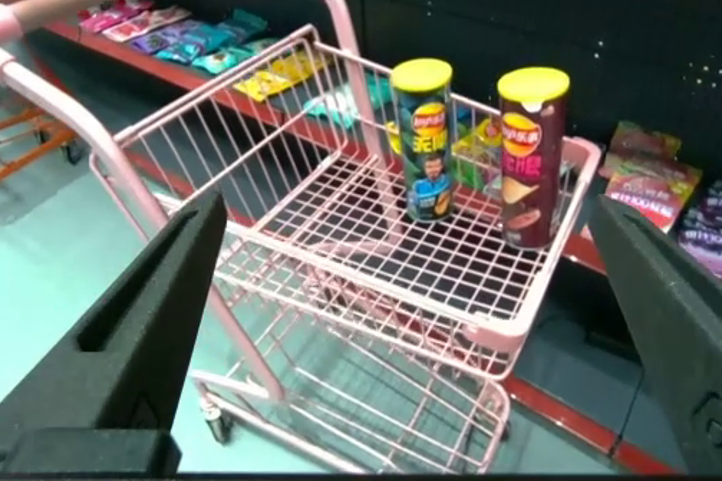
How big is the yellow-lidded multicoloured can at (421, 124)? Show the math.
Physical size ~ 20.7 cm
Edge pixels: (421, 59), (423, 220)
Size in pixels = sqrt((423 - 421)**2 + (220 - 59)**2) = 161 px
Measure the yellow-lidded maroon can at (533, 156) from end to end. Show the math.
Physical size ~ 20.9 cm
Edge pixels: (533, 68), (533, 247)
Size in pixels = 247 - 68 = 179 px
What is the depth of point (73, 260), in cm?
152.1
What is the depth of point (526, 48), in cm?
90.0
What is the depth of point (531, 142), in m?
0.484
